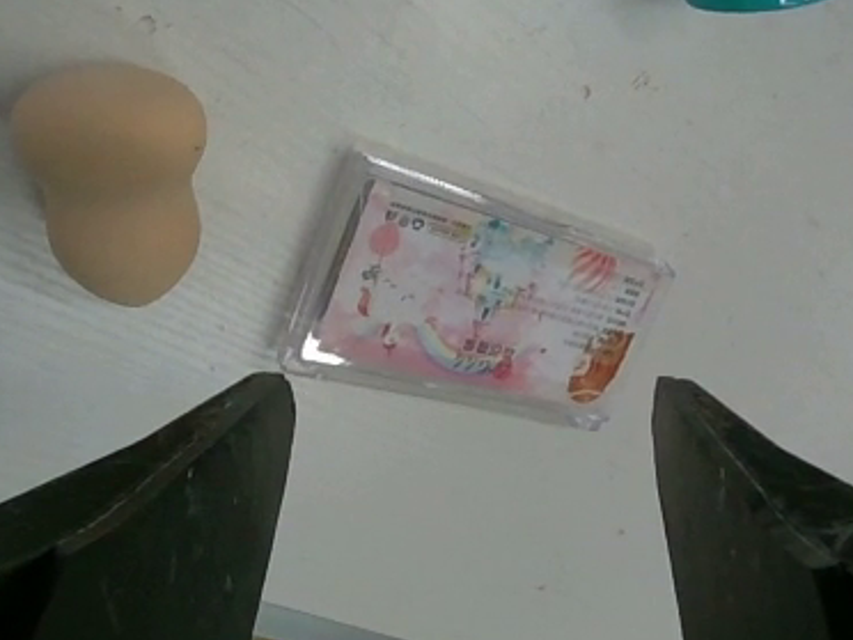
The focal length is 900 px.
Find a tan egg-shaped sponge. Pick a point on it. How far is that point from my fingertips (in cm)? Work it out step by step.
Where the fingertips would meet: pixel (468, 394), depth ≈ 14.9 cm
Tan egg-shaped sponge: pixel (108, 136), depth ≈ 18.1 cm
Forward = object depth − fingertip depth = 18.1 − 14.9 = 3.2 cm
Right of the fingertips ≈ -7.4 cm
Down from the fingertips ≈ -4.8 cm
Total distance = √(forward² + right² + down²) = √(3.2² + (-7.4)² + (-4.8)²) = 9.4 cm
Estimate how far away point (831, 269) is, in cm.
35.4
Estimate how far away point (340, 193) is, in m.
0.24
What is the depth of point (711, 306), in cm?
32.9
